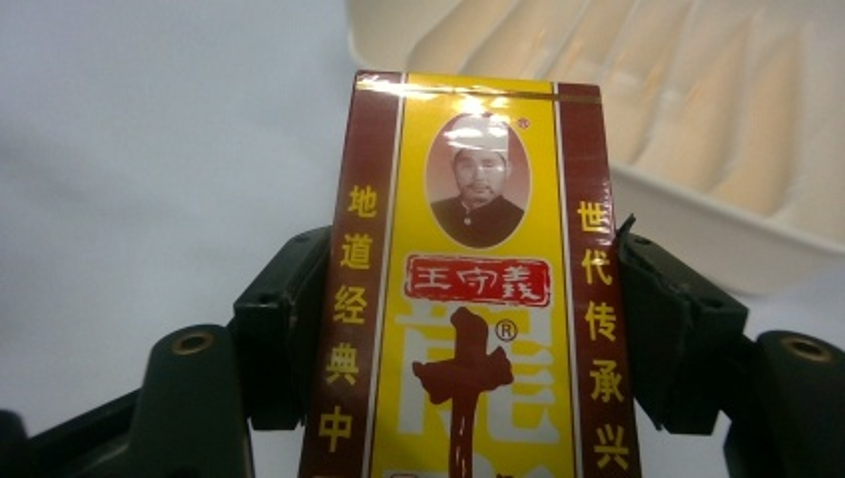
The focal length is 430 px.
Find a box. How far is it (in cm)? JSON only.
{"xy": [473, 385], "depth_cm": 6.8}
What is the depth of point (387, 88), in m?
0.088
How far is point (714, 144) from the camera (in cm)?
22.0
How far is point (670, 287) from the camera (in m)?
0.066
